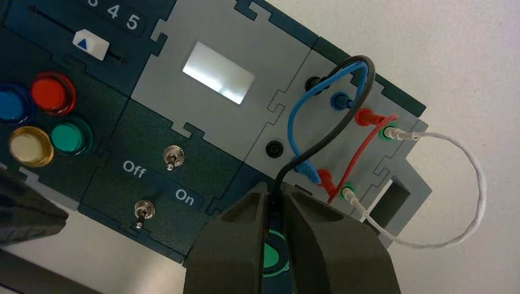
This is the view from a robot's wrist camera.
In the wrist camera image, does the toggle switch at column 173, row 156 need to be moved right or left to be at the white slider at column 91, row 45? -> Left
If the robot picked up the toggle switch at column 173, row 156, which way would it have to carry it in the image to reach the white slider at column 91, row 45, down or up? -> Up
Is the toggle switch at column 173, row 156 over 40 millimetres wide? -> No
